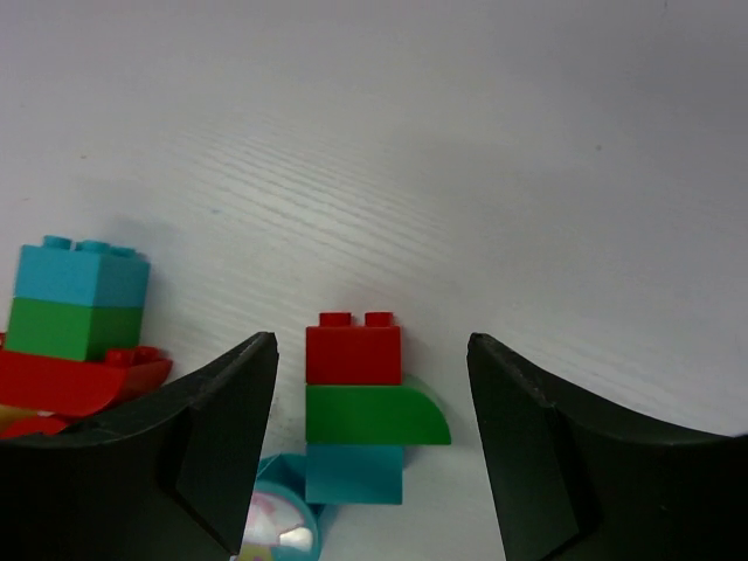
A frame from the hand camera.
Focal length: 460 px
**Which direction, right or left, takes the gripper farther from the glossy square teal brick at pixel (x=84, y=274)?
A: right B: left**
A

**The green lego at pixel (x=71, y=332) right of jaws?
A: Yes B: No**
B

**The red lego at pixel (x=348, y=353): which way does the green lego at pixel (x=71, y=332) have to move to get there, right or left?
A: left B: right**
B

